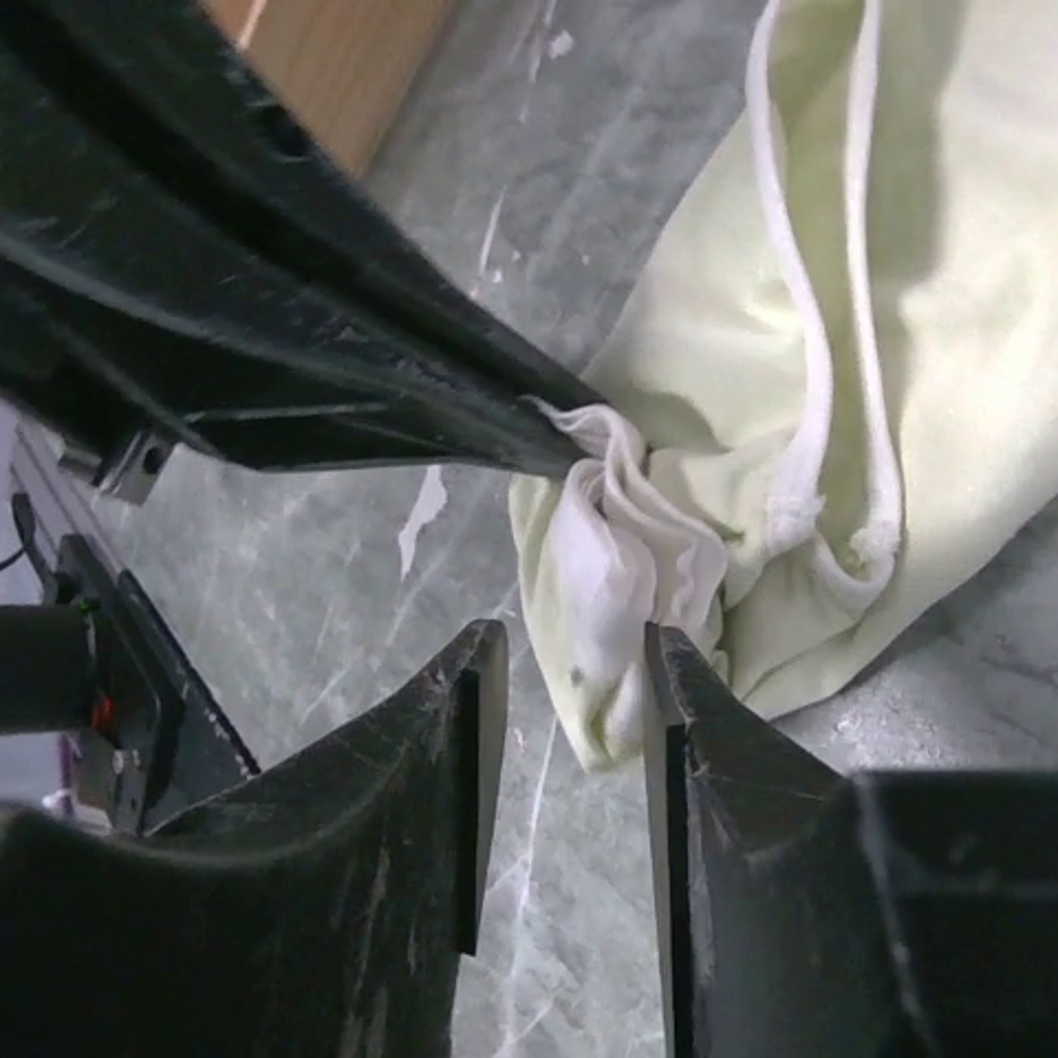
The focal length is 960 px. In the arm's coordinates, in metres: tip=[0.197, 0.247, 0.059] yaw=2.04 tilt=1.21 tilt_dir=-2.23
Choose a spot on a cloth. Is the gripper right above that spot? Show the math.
Cloth: at (1021, 186)
Where the gripper would land: (731, 646)
Gap right in the image ≈ 0.055 m
Gap up in the image ≈ 0.069 m
Image right, in the arm's axes = (cos(yaw), sin(yaw)) = (cos(2.04), sin(2.04)) = (-0.452, 0.892)
Image up, in the arm's axes = (-sin(yaw), cos(yaw)) = (-0.892, -0.452)
Move = gap right · image right + gap up · image up = 0.055 · (-0.452, 0.892) + 0.069 · (-0.892, -0.452) = (-0.086, 0.018) m
Goal = tip + move = (0.197, 0.247) + (-0.086, 0.018) = (0.111, 0.265) m
Distance to move = √((-0.086)² + 0.018²) = 0.088 m
Lined up (within 0.02 m)? 0.088 ≥ 0.02, so no
